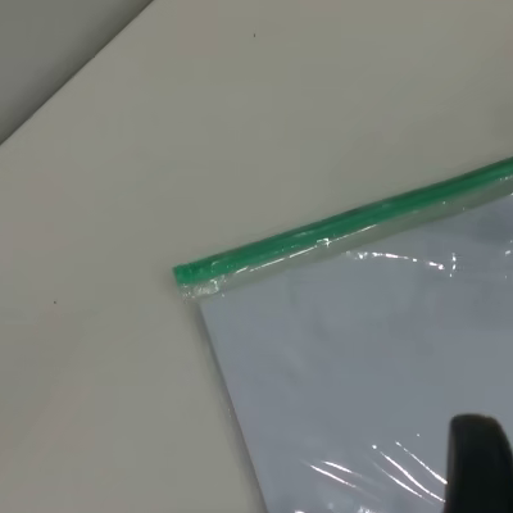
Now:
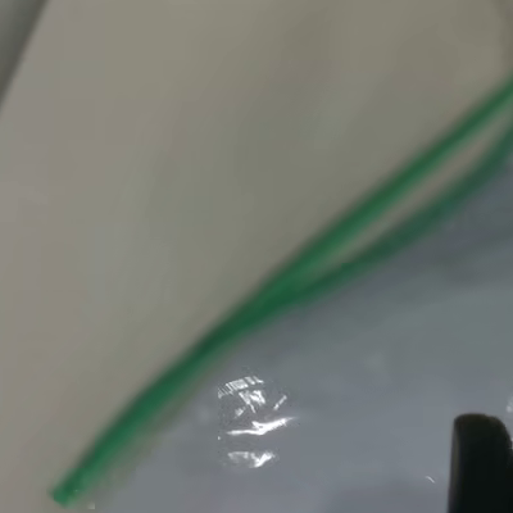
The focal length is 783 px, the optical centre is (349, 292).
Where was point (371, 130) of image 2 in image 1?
out of view
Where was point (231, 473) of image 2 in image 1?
[322, 283]
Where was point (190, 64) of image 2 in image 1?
out of view
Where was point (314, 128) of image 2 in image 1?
[483, 51]
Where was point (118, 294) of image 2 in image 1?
[279, 114]
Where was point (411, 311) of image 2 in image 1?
[509, 217]
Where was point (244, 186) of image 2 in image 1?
[410, 72]
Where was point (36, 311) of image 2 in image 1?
[207, 100]
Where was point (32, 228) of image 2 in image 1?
[226, 35]
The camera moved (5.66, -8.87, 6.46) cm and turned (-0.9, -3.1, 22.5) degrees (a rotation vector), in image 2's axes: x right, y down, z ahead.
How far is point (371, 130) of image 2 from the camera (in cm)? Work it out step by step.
Match in image 1: out of view, so can't triangulate
Estimated depth ≈ 37.9 cm
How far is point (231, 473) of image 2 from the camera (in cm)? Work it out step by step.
Match in image 1: (322, 283)
Lens distortion: small
With the camera's turn undone = (322, 283) rotated by (0.9, 3.1, -22.5) degrees = (360, 274)
Disparity in y = 274 − 473 = -199 px
Pixels from centre = 274 − 292 = -18 px
Depth = (focal length × move down − pixels from centre × move ahead) ÷ disparity = (783 × (-8.87) − (-18) × 6.46) ÷ (-199) = (-6945.21 − (-116.28)) ÷ (-199) = -6828.93 ÷ (-199) = 34.3 cm
